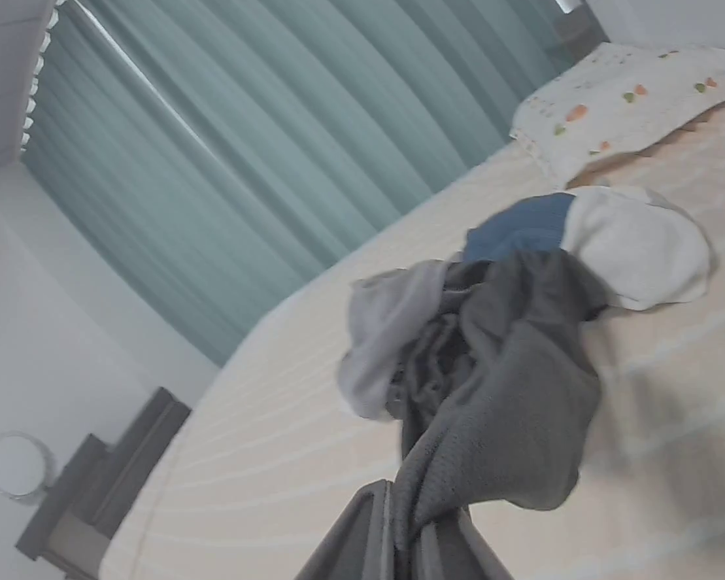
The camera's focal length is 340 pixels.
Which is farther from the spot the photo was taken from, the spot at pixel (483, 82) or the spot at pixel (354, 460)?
spot at pixel (483, 82)
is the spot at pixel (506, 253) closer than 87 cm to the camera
Yes
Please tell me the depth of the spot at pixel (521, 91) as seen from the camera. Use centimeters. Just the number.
119.3
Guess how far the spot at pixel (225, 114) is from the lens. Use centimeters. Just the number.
157.5
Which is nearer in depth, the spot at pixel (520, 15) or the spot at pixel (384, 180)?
spot at pixel (520, 15)
